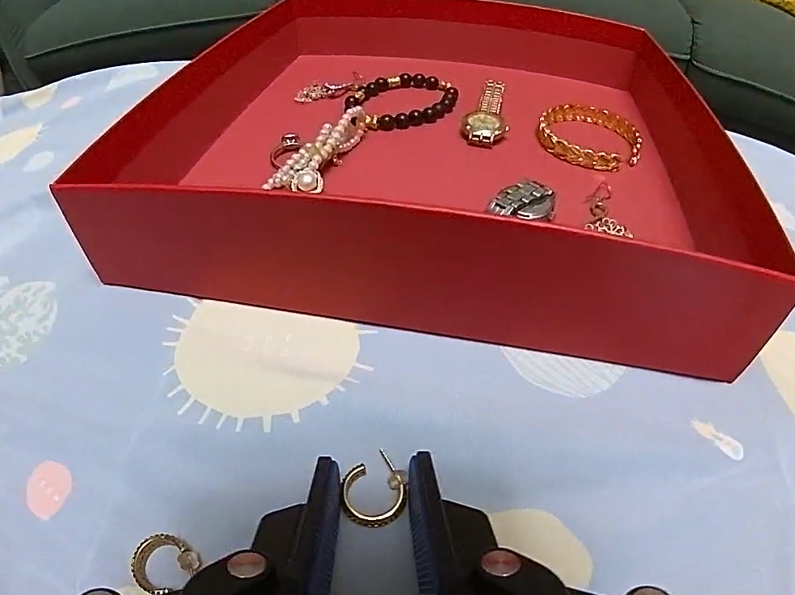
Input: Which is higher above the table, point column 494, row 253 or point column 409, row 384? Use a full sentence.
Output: The one that's higher is point column 494, row 253.
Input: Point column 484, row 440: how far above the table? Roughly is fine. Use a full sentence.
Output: Measured up from the table, point column 484, row 440 is at 0 inches.
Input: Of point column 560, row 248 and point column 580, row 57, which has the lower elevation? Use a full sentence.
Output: The one that's lower is point column 580, row 57.
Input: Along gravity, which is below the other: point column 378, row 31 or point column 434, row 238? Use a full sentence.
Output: Of point column 378, row 31 and point column 434, row 238, point column 378, row 31 is lower.
